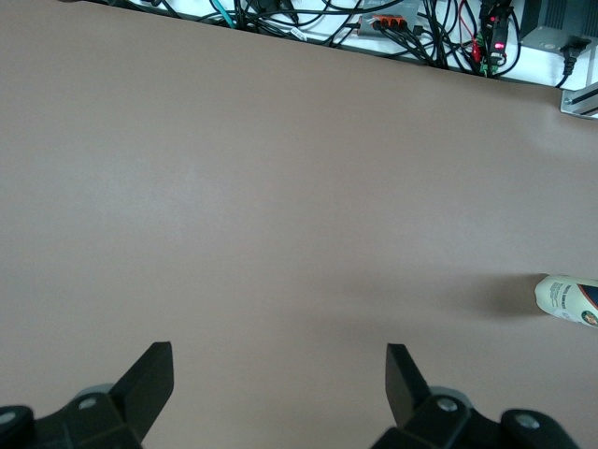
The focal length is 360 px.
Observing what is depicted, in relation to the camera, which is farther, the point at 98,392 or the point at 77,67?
the point at 77,67

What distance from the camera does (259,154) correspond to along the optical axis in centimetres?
62.4

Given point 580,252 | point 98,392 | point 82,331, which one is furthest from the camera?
point 580,252

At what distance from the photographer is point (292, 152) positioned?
0.629m

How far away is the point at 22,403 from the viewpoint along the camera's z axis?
1.915 ft

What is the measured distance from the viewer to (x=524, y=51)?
2.194 feet

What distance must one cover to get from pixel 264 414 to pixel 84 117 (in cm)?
58.7

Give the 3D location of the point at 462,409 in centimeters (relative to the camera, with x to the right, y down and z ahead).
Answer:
(4.6, 5.2, 10.3)

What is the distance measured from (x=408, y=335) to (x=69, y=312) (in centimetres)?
57.4

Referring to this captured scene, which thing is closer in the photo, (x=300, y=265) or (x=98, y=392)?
(x=98, y=392)

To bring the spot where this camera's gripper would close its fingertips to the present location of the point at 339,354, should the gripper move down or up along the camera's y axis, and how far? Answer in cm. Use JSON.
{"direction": "down", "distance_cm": 15.5}

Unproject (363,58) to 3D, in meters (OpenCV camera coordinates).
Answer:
(0.109, -0.303, 0.643)

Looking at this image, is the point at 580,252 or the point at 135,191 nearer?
the point at 135,191

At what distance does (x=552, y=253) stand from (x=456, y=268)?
187mm

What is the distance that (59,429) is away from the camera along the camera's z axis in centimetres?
9.9

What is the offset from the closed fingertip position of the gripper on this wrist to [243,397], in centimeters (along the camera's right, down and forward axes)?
(-8.9, 22.2, 44.6)

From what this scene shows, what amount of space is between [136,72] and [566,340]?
35.40 inches

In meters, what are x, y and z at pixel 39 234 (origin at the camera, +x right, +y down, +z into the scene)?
(-0.433, 0.009, 0.593)

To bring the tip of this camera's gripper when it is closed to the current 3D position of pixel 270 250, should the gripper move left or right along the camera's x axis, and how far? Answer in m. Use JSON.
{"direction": "left", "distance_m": 0.043}

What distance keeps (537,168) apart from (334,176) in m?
0.378

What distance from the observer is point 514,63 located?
664mm

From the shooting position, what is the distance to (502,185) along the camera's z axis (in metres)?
0.655

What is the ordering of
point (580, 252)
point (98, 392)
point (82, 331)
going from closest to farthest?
point (98, 392)
point (82, 331)
point (580, 252)

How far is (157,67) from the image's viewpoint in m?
0.616

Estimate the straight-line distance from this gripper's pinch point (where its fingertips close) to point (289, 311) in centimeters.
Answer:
46.3

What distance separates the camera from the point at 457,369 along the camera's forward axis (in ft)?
2.095

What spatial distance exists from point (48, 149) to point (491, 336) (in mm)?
830
